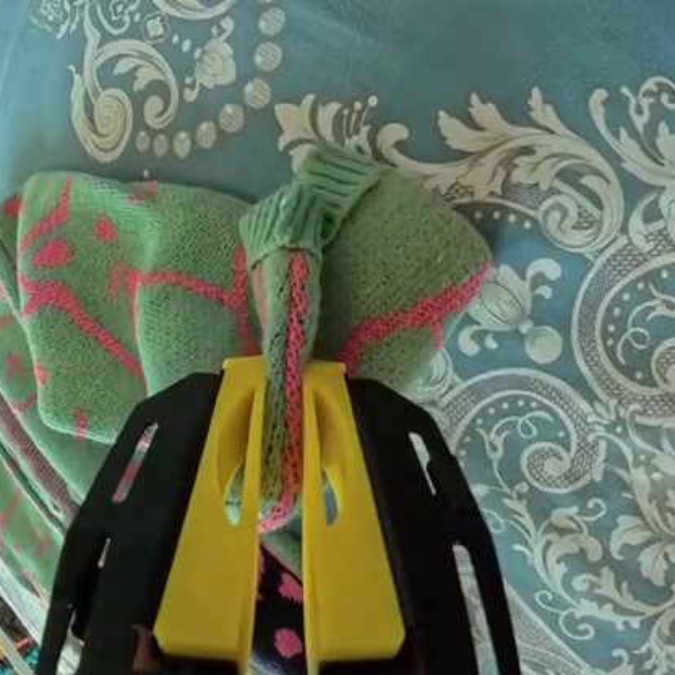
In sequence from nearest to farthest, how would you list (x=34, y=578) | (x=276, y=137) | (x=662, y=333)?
(x=662, y=333) → (x=276, y=137) → (x=34, y=578)

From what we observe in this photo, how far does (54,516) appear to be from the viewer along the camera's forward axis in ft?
1.79

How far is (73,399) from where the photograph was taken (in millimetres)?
287

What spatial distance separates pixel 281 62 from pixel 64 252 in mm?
213

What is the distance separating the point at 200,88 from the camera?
27.7cm

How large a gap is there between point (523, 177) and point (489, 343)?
0.08 metres

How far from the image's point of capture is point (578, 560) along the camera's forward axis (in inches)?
8.90

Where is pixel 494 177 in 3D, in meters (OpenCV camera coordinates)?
(0.077, -0.078, 0.211)

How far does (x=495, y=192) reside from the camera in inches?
8.39

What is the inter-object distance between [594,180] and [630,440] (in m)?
0.13

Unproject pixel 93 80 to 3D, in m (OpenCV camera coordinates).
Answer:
(-0.201, -0.225, 0.321)

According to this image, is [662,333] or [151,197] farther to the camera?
[151,197]

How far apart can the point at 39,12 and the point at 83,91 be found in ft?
0.47

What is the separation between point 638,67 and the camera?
16.6cm

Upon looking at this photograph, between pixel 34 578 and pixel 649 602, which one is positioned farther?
pixel 34 578

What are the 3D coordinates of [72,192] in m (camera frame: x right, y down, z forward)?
(-0.205, -0.119, 0.312)

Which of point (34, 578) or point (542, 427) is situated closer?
point (542, 427)

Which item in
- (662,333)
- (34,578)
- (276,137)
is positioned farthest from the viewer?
(34,578)

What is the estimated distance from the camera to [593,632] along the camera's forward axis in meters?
0.23

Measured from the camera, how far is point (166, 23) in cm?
27.6

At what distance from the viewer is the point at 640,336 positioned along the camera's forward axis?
19.5cm

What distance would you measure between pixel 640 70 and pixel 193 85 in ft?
0.87

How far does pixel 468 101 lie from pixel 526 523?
22.7 centimetres
